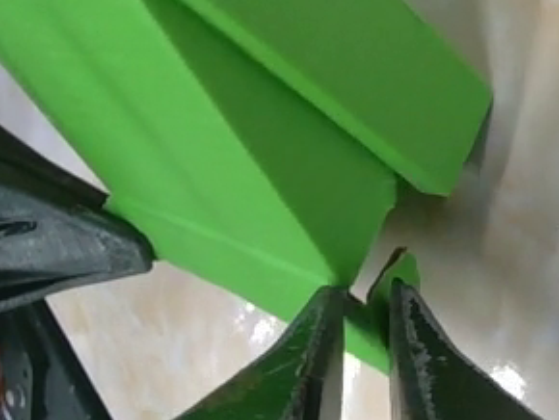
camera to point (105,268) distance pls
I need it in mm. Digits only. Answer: 239
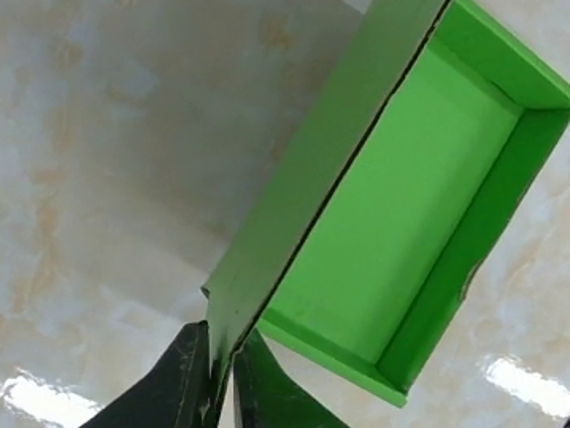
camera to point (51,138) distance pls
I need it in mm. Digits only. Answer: 229
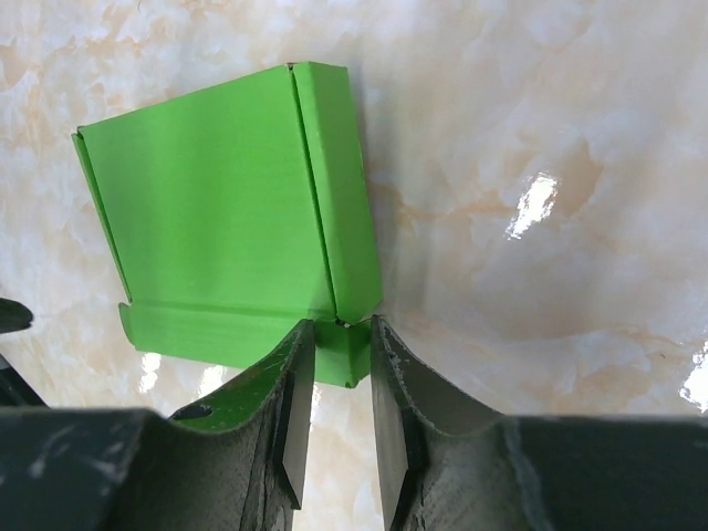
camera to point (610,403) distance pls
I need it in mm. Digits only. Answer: 126
